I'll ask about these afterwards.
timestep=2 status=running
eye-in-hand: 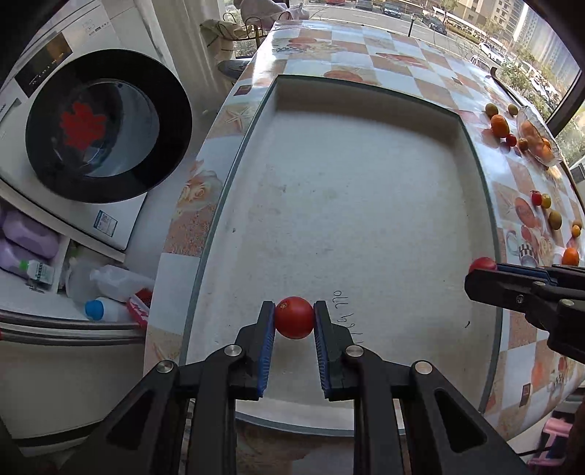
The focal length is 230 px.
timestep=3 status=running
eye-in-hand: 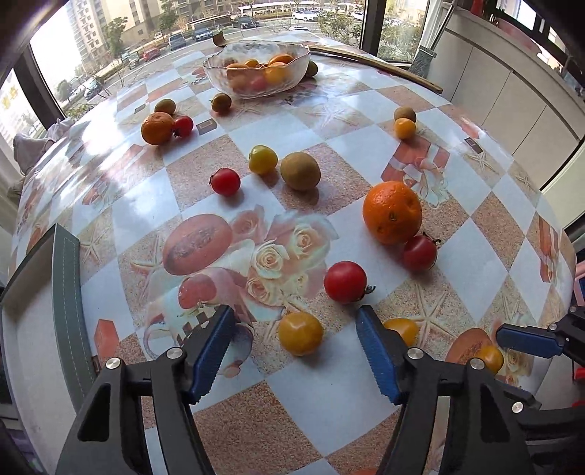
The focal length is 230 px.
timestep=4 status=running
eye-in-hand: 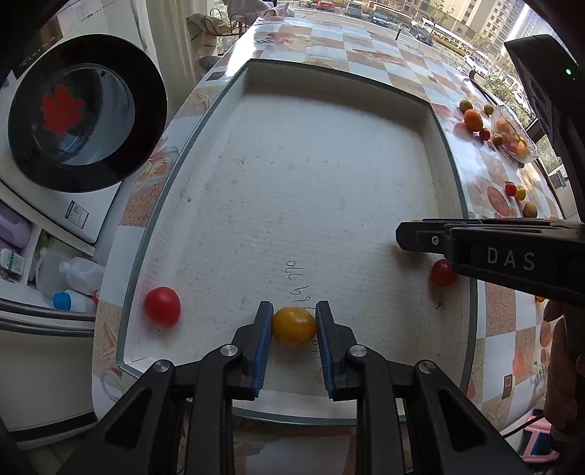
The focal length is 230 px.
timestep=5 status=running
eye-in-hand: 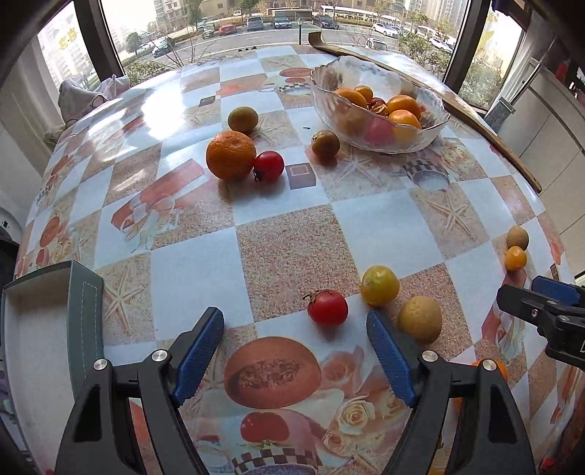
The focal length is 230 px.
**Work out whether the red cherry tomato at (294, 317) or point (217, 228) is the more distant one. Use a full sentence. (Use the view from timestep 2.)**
Comparing point (217, 228) and the red cherry tomato at (294, 317), the more distant object is point (217, 228).

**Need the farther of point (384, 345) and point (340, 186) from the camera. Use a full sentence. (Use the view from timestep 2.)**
As for point (384, 345) and point (340, 186), the farther away is point (340, 186).

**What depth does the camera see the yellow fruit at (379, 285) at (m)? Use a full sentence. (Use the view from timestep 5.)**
The picture puts the yellow fruit at (379, 285) at a depth of 0.110 m.

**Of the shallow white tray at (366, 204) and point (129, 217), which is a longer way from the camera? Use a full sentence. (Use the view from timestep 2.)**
Of the shallow white tray at (366, 204) and point (129, 217), the one with the larger depth is point (129, 217).

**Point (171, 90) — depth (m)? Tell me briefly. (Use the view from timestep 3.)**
Point (171, 90) is at a depth of 0.249 m.

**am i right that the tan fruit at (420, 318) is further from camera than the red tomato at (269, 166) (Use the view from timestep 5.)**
nope

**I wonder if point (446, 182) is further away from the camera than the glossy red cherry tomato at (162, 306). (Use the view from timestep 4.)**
yep

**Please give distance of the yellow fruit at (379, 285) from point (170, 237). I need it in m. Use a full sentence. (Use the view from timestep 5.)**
Between the yellow fruit at (379, 285) and point (170, 237), the distance is 0.138 m.

